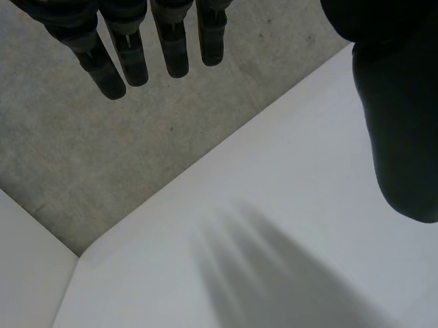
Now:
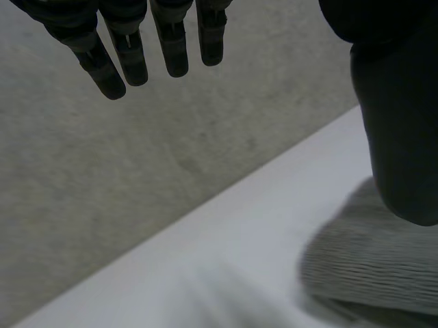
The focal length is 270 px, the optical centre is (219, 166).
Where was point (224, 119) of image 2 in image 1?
[281, 16]
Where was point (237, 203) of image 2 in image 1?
[304, 97]
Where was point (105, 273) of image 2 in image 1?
[187, 173]
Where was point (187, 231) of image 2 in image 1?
[258, 128]
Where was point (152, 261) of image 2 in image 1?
[231, 155]
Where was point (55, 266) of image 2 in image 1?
[144, 171]
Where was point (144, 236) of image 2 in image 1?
[215, 141]
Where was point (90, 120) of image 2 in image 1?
[152, 31]
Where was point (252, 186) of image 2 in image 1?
[316, 80]
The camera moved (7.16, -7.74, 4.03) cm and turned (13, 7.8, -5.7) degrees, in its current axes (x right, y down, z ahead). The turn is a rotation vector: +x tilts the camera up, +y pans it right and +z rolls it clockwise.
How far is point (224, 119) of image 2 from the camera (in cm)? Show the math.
Same point in image 1: (281, 16)
Lens distortion: small
With the camera's turn undone = (281, 16) rotated by (-13, -7.8, 5.7) degrees = (250, 95)
Shift in x = 250 − 224 = 26 px
Pixels from centre = 250 − 219 = 31 px
Depth = (focal length × move right − pixels from centre × move ahead) / shift = (270 × 7.16 − 31 × 4.03) / 26 = (1933.2 − 124.93) / 26 = 1808.27 / 26 = 69.5 cm
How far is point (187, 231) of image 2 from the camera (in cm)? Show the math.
Same point in image 1: (258, 128)
Lens distortion: small
With the camera's turn undone = (258, 128) rotated by (-13, -7.8, 5.7) degrees = (221, 192)
Shift in y = 192 − 231 = -39 px
Pixels from centre = 192 − 166 = 26 px
Depth = (focal length × move down − pixels from centre × move ahead) / shift = (270 × (-7.74) − 26 × 4.03) / (-39) = (-2089.8 − 104.78) / (-39) = -2194.58 / (-39) = 56.3 cm
